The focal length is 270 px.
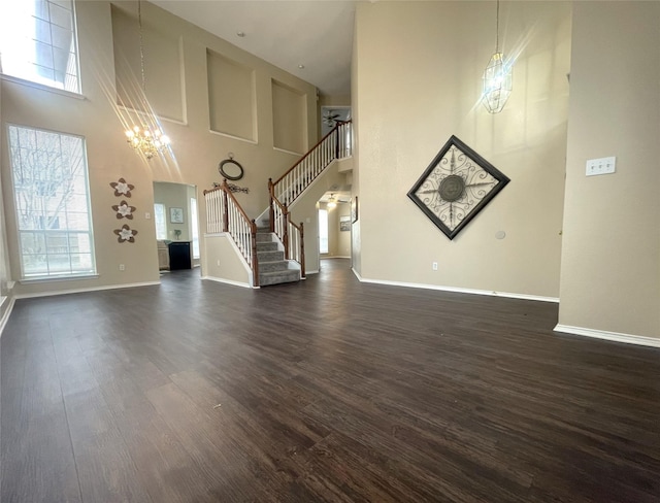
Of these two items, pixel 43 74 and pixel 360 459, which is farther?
pixel 43 74

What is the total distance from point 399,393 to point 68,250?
235 inches

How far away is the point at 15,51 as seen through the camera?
14.0 ft

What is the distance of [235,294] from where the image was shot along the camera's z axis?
4.24m

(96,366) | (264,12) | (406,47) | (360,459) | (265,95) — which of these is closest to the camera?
(360,459)

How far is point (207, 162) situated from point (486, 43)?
560 cm

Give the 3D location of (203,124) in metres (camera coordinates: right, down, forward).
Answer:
(-2.86, -2.88, 6.07)

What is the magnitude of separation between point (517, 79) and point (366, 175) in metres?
2.51

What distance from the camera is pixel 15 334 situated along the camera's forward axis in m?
2.55

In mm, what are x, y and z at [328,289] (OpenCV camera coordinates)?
(-26, 639, 4555)

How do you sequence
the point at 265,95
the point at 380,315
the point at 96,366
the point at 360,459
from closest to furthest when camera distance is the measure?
the point at 360,459
the point at 96,366
the point at 380,315
the point at 265,95

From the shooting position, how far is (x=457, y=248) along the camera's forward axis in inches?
163

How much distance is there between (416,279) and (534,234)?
175cm

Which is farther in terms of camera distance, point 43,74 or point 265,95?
point 265,95

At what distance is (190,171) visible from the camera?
5.88 m

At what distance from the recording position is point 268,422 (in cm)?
126

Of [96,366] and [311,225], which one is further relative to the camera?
[311,225]

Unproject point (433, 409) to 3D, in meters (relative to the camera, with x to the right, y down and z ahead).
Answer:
(0.52, 0.79, 1.34)

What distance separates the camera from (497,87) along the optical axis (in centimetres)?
360

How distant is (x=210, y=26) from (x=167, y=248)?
5811mm

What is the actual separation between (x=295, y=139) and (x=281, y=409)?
8.07 metres

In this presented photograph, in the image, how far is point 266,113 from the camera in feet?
23.7

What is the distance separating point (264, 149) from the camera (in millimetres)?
7246
